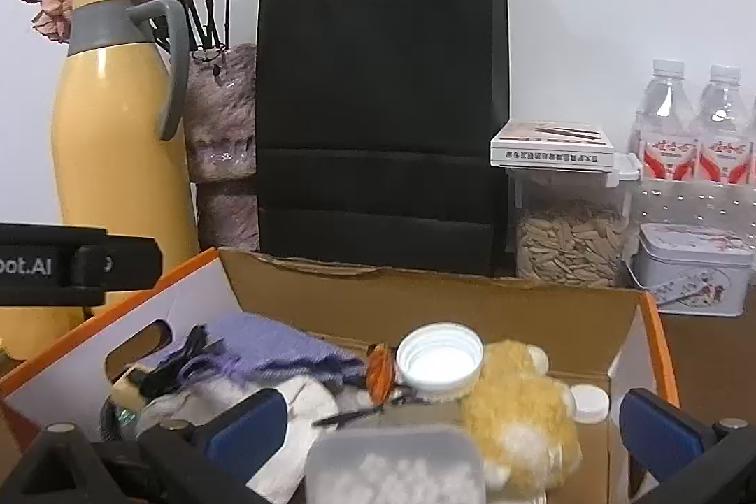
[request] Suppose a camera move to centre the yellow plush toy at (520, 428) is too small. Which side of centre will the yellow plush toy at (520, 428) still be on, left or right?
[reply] right
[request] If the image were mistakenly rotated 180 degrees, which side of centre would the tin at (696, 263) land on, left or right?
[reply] left
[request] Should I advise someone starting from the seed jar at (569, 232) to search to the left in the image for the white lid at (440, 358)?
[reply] yes
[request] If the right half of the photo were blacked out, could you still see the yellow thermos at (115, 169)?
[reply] yes
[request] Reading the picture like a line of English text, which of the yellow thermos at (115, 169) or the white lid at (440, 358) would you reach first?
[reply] the yellow thermos
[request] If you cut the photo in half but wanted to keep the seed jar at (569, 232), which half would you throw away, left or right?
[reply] left
